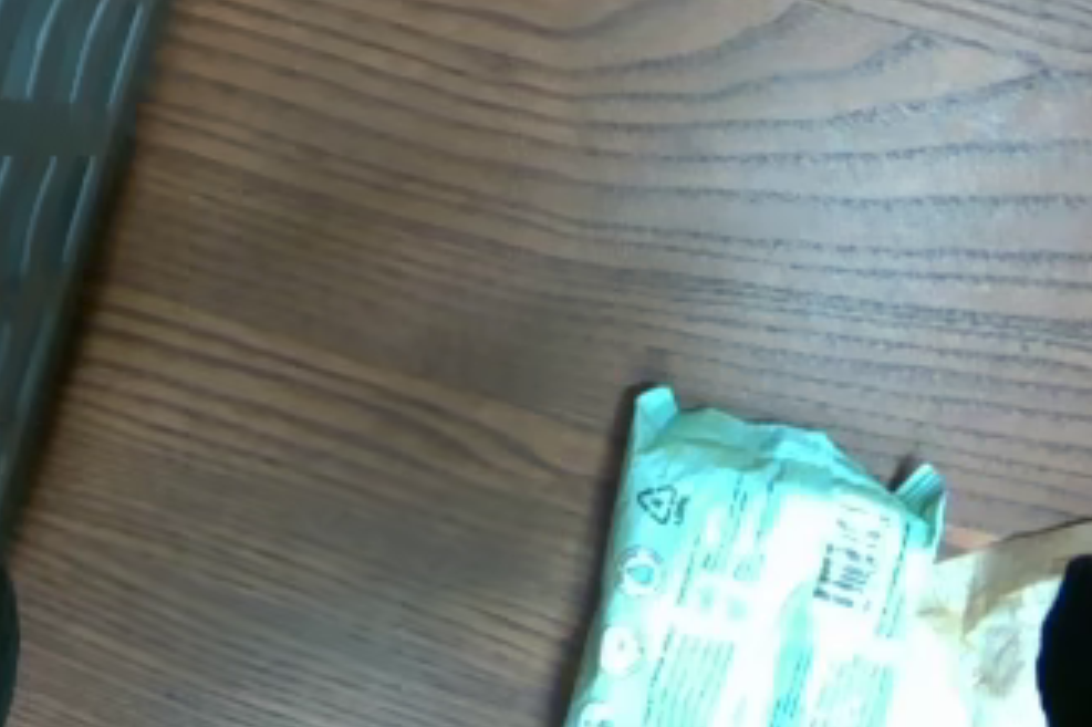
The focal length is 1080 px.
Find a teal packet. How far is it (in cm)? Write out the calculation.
Location: (768, 559)
Opposite edges: (601, 601), (894, 673)
Size in pixels = sqrt((894 - 601)^2 + (673 - 601)^2) = 302 px
True size: about 7.2 cm
Depth = focal length * true size / size in pixels = 1080 * 7.2 / 302 = 25.7 cm
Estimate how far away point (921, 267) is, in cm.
27.6
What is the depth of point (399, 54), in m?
0.28
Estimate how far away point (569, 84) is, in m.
0.28
